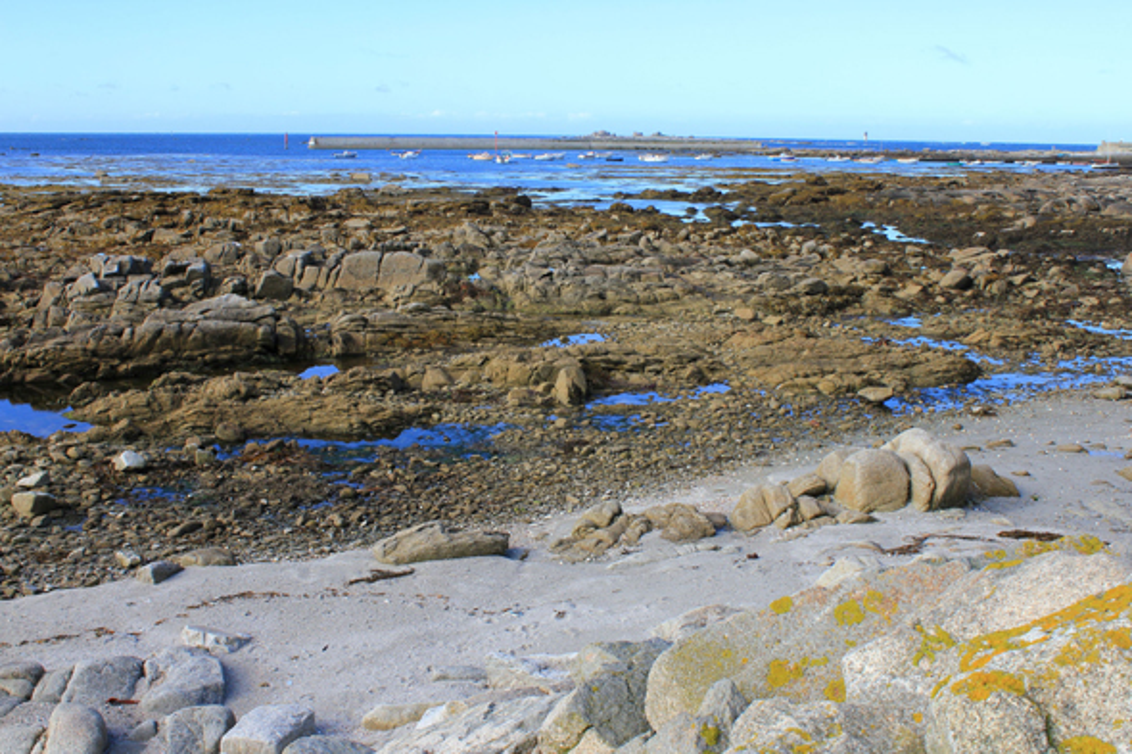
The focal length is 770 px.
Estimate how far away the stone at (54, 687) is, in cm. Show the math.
Endpoints: (30, 699), (73, 666)
Actual size: about 33.8 cm
Apparent size = sqrt((73 - 30)^2 + (699 - 666)^2) = 54 px
Depth = focal length * actual size / apparent size = 770 * 33.8 / 54 = 482.0 cm
